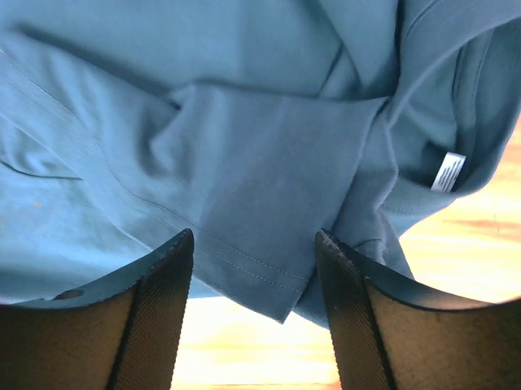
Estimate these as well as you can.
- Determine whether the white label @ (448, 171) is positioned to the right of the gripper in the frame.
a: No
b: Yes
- b: Yes
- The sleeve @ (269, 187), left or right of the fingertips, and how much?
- 0.7 cm right
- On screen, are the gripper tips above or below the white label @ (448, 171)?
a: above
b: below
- b: below
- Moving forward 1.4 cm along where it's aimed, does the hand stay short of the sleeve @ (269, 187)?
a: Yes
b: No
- a: Yes
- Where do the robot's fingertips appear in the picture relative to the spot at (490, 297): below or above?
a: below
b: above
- b: above
